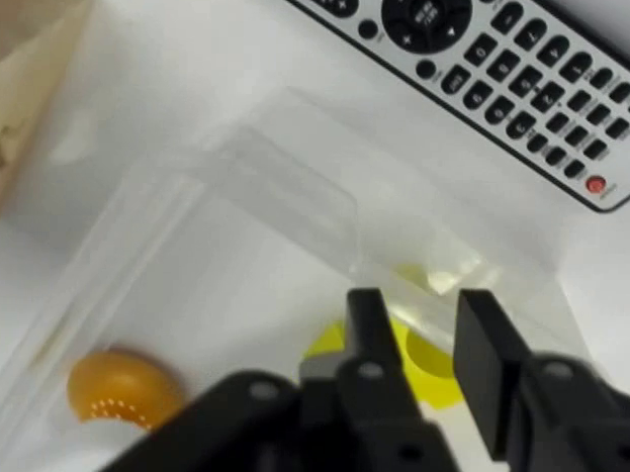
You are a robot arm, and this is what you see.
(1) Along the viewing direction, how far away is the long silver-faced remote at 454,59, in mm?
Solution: about 264 mm
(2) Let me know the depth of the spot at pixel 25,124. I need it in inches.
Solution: about 12.1 in
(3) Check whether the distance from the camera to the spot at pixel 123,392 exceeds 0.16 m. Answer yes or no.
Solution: yes
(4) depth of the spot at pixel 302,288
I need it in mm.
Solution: about 355 mm
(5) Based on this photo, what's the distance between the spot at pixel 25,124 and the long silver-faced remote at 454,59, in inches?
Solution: about 6.9 in
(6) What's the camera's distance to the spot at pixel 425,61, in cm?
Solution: about 26.5 cm
